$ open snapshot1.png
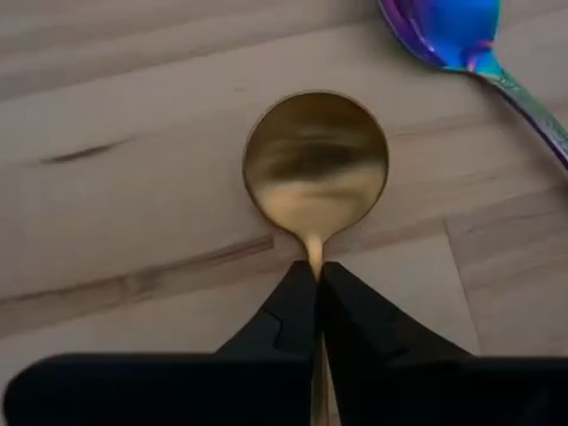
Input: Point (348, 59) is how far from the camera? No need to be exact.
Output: About 12 cm.
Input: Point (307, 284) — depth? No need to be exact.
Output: About 9 cm.
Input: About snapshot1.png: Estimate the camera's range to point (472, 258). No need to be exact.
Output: About 11 cm.
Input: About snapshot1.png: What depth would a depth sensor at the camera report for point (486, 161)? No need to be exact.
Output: About 12 cm.
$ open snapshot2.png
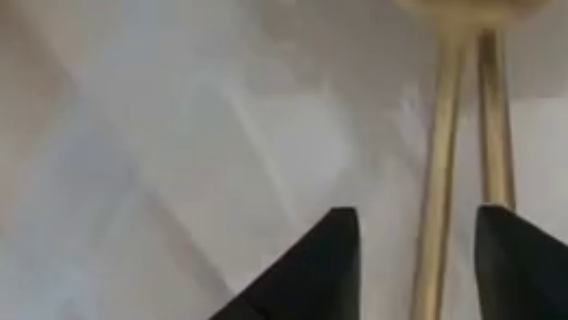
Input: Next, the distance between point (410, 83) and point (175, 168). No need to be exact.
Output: About 6 cm.
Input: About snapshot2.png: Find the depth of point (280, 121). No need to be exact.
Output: About 16 cm.
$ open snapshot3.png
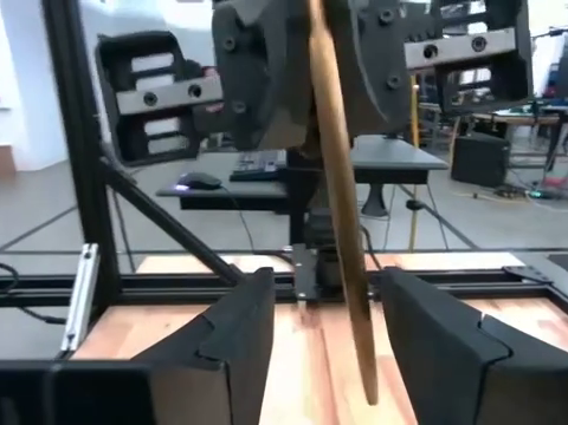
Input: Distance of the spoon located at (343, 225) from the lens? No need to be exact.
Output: About 10 cm.
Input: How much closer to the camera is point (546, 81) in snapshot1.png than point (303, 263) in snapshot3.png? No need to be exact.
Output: 56 cm.
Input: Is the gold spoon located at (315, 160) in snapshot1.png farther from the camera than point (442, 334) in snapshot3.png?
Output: Yes.
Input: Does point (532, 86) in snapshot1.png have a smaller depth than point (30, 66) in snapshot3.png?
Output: Yes.
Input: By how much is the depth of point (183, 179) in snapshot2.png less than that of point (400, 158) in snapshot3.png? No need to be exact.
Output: 88 cm.
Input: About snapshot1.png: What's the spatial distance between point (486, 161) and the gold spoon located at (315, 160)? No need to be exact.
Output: About 6 cm.
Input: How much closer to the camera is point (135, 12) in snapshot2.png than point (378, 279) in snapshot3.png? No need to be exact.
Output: 49 cm.
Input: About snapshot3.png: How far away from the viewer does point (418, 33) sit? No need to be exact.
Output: About 17 cm.
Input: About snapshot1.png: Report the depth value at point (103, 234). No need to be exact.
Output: About 11 cm.
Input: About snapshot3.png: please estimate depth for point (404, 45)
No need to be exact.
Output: About 14 cm.
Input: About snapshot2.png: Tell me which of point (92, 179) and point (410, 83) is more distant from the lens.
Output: Point (92, 179).
